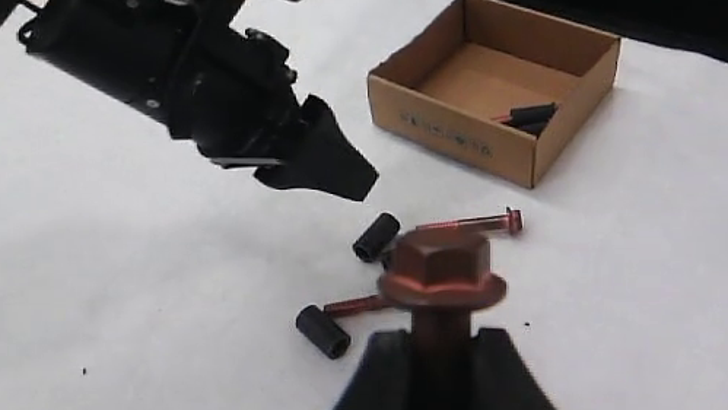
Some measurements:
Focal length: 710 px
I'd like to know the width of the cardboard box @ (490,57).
Roughly 6.3 inches.
